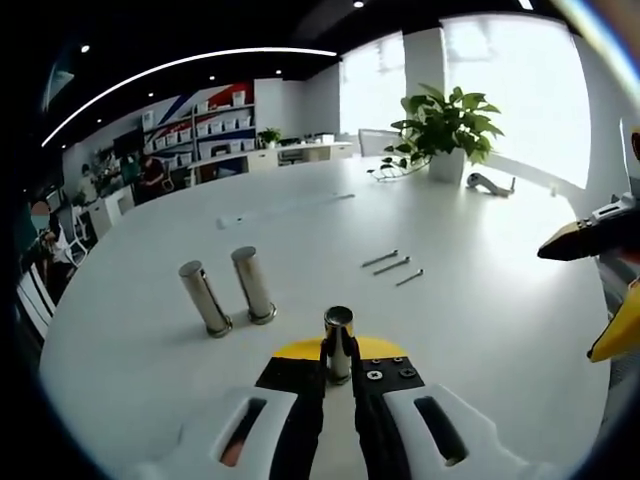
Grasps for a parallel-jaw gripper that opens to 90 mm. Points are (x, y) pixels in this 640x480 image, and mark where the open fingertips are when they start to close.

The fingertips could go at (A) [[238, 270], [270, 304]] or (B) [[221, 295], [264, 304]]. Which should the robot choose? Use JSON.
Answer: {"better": "A", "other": "slips"}

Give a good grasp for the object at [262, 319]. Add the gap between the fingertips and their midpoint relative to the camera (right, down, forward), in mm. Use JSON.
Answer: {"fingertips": [[233, 280], [273, 288]], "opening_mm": 39, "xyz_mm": [-65, 32, 157]}

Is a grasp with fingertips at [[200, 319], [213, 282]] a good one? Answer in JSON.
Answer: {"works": true}

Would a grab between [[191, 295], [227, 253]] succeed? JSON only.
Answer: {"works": false, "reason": "finger_hits_object"}

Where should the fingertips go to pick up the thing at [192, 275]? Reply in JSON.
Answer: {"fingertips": [[182, 310], [226, 288]]}

